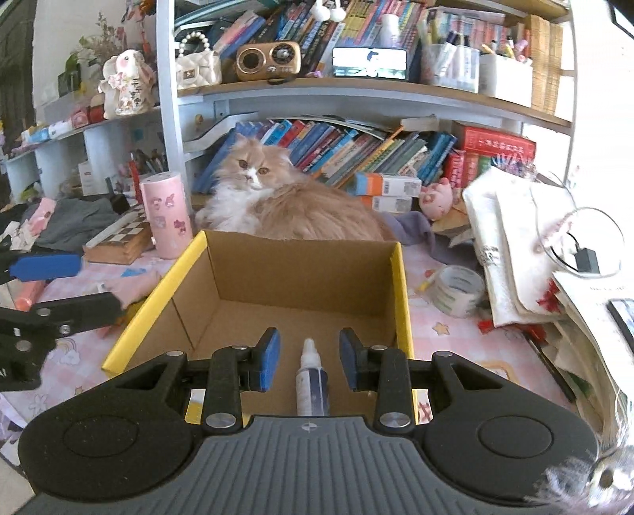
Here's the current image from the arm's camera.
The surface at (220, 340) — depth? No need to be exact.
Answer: ~36cm
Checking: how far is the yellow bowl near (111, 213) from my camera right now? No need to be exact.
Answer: not in the image
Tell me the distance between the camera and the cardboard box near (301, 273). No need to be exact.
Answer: ~36cm
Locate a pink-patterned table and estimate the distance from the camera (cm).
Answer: (456, 341), 36cm
